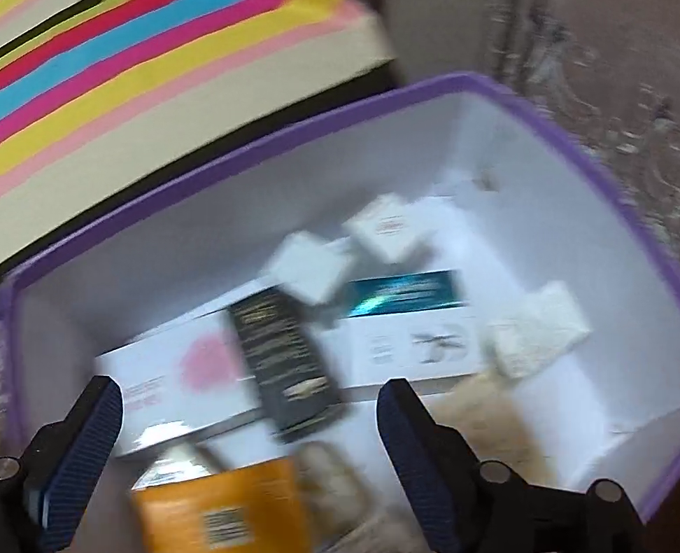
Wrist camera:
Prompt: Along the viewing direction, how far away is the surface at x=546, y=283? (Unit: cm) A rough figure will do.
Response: 28 cm

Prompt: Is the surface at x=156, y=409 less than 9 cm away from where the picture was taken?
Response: no

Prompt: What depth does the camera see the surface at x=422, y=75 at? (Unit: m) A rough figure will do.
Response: 0.86 m

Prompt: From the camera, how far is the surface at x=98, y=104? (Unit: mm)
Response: 252 mm

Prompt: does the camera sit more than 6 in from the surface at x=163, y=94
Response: yes

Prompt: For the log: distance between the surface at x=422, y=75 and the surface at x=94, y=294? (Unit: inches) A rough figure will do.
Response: 34 in

